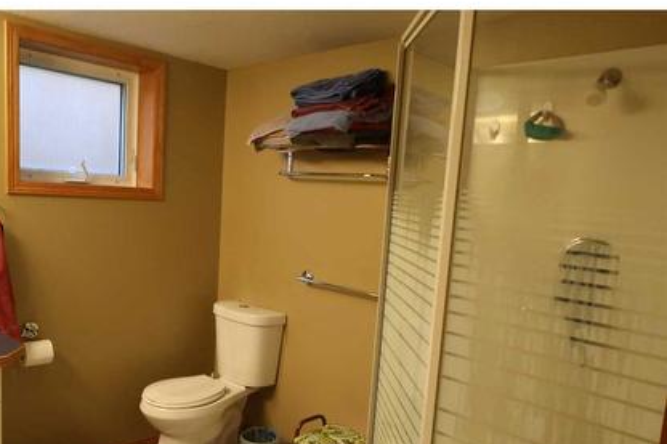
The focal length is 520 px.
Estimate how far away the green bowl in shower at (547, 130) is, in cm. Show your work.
Opposite edges: (523, 127), (565, 133)
Physical size: about 10.5 cm
Size in the image = sqrt((565 - 523)^2 + (133 - 127)^2) = 42 px
Depth = focal length * physical size / size in the image = 520 * 10.5 / 42 = 130.0 cm
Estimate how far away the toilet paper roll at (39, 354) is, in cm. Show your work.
Opposite edges: (24, 353), (55, 353)
Physical size: about 12.3 cm
Size in the image = 55 - 24 = 31 px
Depth = focal length * physical size / size in the image = 520 * 12.3 / 31 = 206.3 cm
